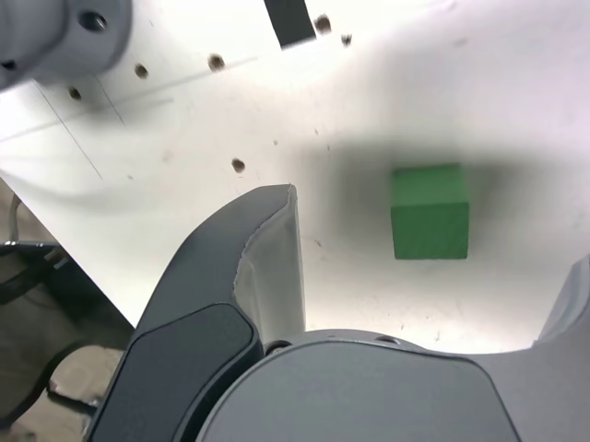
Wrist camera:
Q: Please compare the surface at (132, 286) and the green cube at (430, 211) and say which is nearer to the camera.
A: green cube at (430, 211)
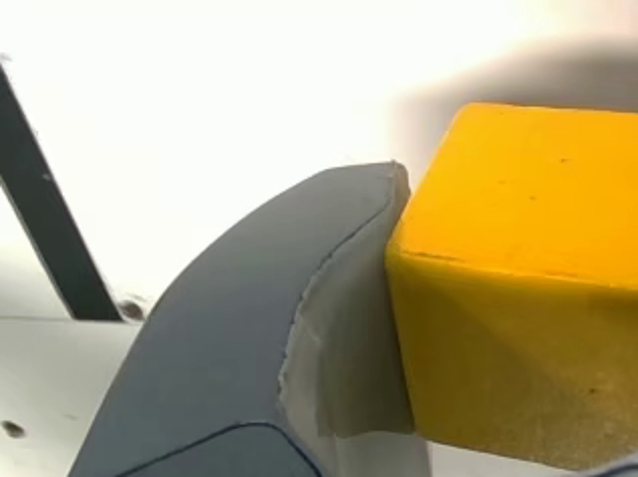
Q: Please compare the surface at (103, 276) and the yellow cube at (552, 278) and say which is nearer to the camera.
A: yellow cube at (552, 278)
